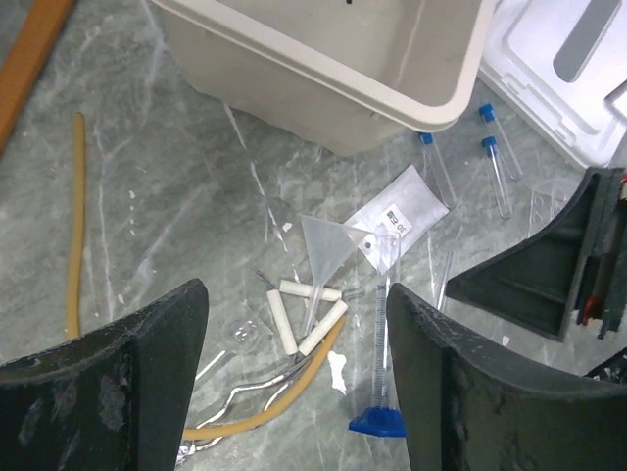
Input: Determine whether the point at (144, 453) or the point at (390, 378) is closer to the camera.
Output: the point at (144, 453)
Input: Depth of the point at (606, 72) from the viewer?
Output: 490 millimetres
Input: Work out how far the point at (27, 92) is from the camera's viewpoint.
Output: 312 millimetres
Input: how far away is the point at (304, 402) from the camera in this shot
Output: 352 millimetres
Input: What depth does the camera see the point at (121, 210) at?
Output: 334 millimetres
